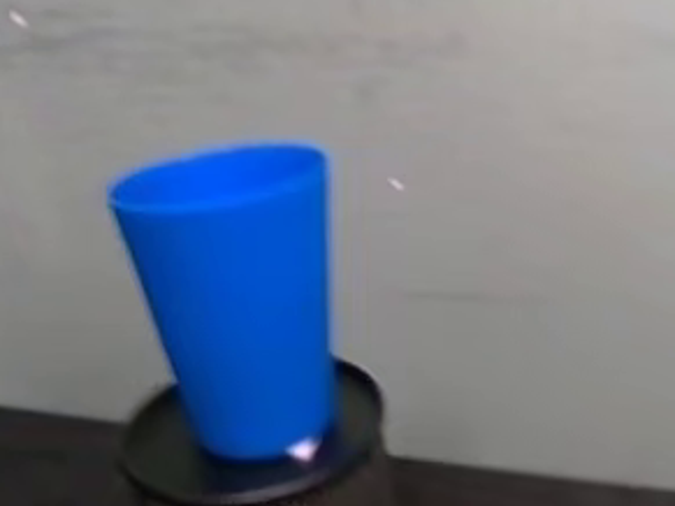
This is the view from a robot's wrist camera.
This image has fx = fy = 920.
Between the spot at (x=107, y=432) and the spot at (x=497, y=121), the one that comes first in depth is the spot at (x=107, y=432).
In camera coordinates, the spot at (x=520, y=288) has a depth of 0.67 m.
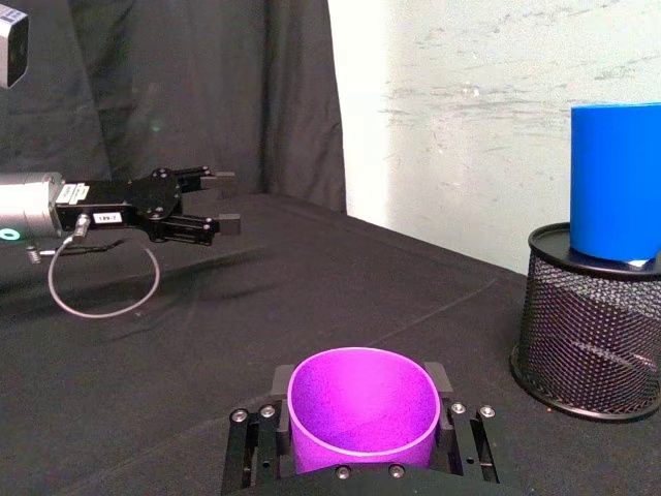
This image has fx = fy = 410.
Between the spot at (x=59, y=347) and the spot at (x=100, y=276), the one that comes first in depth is the spot at (x=59, y=347).
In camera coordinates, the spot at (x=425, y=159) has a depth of 0.90 m.
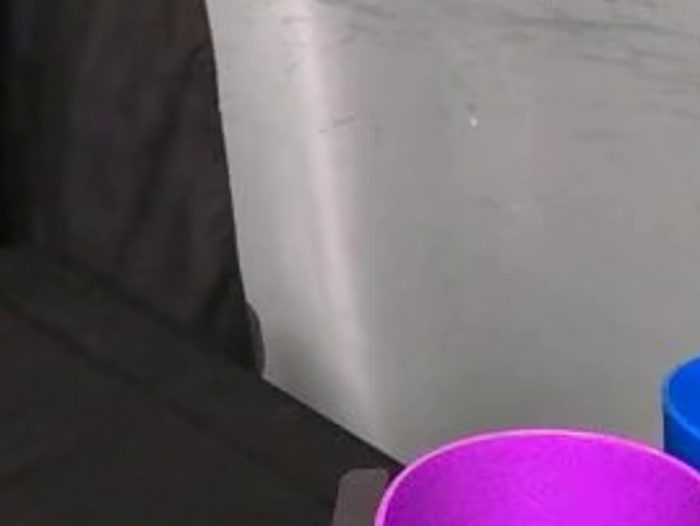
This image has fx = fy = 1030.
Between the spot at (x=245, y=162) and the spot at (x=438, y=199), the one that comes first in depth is the spot at (x=438, y=199).
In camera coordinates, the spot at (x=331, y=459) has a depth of 0.52 m.
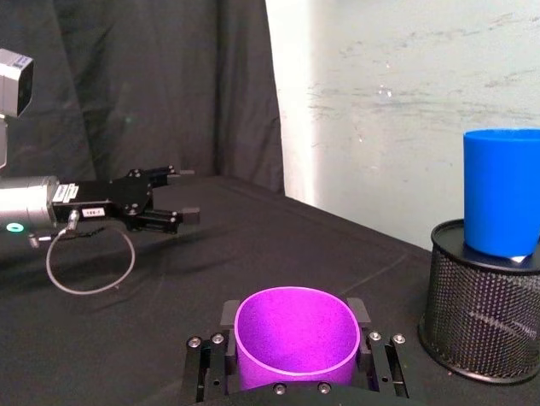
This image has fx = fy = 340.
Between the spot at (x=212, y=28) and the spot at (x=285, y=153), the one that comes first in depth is the spot at (x=212, y=28).
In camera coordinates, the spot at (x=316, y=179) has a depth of 1.07 m.
